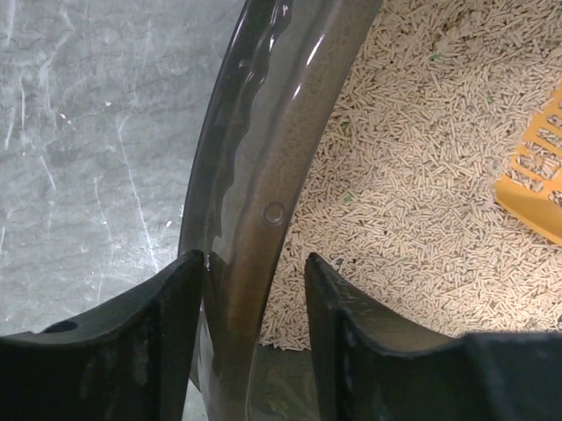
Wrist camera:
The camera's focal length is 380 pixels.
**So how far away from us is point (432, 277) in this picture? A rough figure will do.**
24 cm from the camera.

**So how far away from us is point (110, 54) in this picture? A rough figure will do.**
20 cm from the camera.

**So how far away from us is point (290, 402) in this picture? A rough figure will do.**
20 cm from the camera.

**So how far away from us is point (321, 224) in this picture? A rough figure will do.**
21 cm from the camera.

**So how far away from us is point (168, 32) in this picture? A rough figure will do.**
20 cm from the camera.

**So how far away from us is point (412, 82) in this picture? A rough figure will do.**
20 cm from the camera.

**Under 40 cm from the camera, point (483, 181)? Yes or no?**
Yes.

